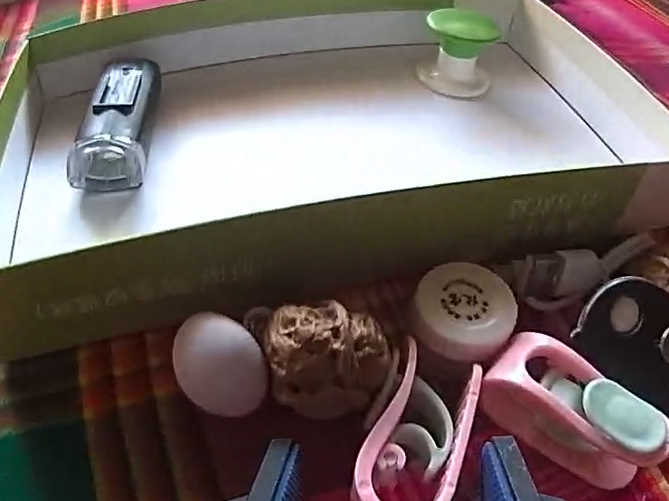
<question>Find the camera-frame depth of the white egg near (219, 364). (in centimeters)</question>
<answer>11.8</answer>
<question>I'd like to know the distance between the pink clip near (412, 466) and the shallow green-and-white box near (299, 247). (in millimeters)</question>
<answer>60</answer>
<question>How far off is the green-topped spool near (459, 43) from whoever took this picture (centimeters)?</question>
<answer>21.1</answer>
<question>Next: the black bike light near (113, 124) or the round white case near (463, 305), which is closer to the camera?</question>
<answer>round white case</answer>
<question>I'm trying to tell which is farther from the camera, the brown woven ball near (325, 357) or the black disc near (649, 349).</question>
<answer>black disc</answer>
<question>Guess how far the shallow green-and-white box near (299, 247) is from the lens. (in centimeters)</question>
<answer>13.8</answer>
